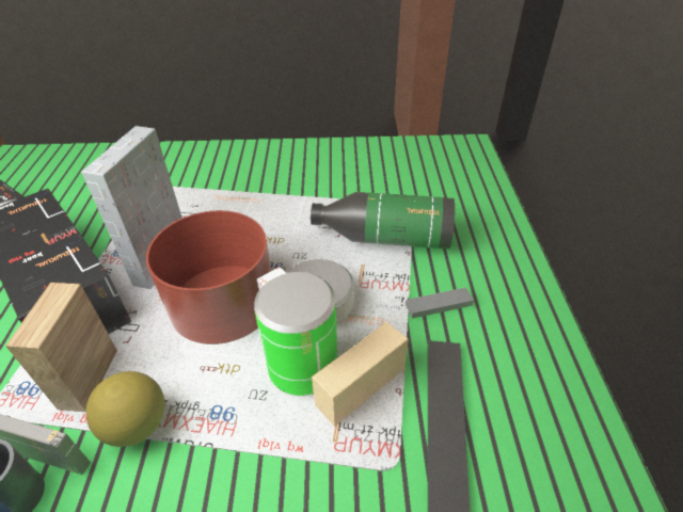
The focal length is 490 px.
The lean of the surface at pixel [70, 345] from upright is 0 degrees.
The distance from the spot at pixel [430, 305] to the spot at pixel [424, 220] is 110 mm.
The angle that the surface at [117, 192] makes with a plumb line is 0 degrees.
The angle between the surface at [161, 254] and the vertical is 1 degree.
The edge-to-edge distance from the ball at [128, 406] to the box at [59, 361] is 24 mm.
